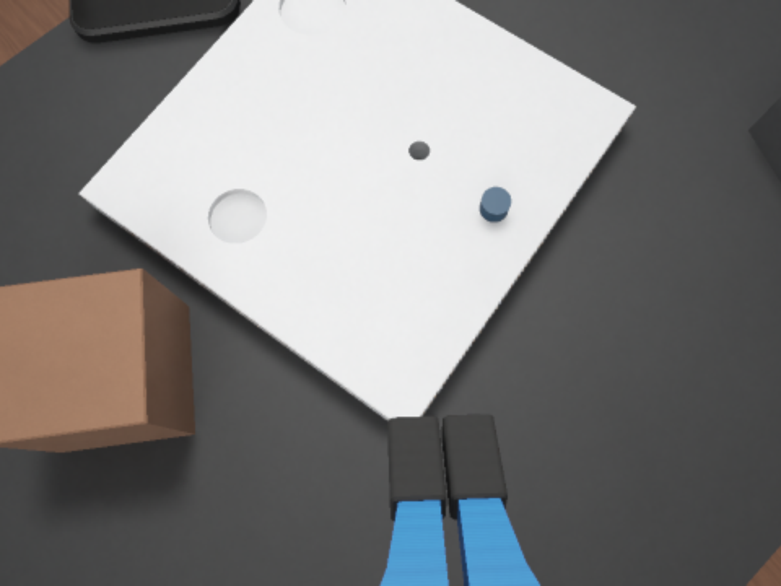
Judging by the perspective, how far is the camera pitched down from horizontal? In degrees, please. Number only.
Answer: 74
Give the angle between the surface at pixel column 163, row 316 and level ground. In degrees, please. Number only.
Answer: 90
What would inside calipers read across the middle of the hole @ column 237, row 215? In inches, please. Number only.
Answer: 1
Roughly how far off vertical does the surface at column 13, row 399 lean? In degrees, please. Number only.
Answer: 90
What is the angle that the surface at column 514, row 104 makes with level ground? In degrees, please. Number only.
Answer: 0
